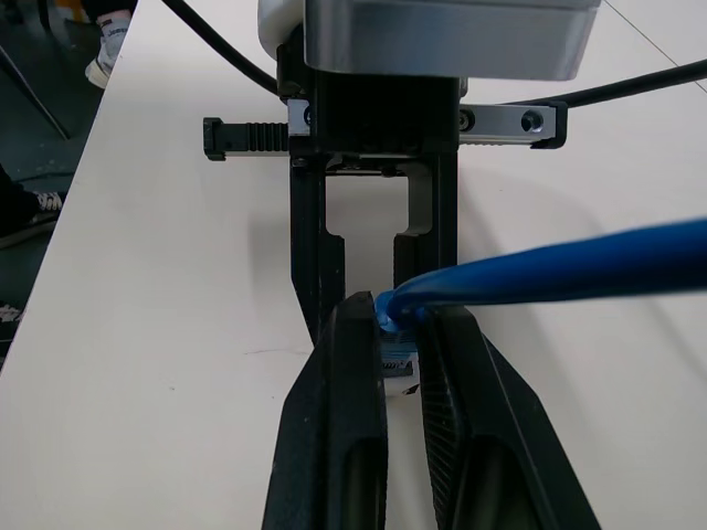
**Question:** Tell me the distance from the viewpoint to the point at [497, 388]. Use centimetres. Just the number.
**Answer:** 6.6

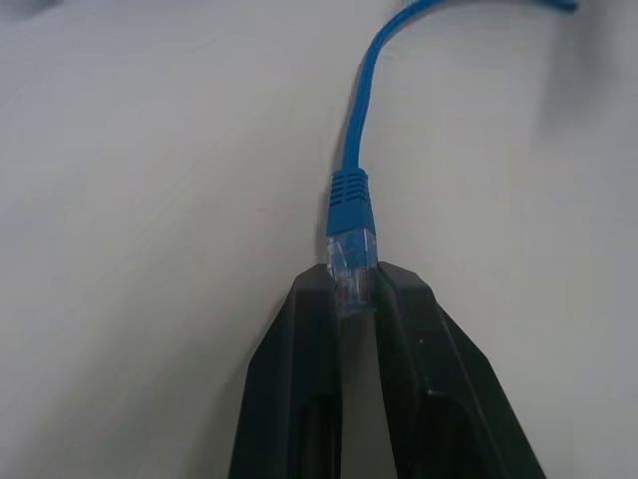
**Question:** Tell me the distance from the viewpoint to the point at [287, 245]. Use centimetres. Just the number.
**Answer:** 11.3

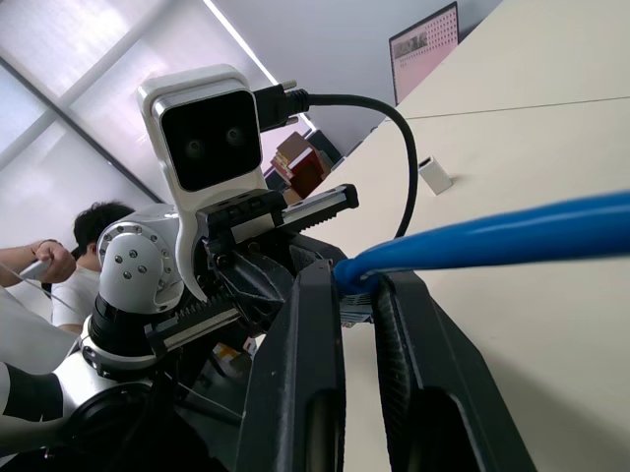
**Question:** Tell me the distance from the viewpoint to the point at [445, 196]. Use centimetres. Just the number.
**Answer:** 37.3

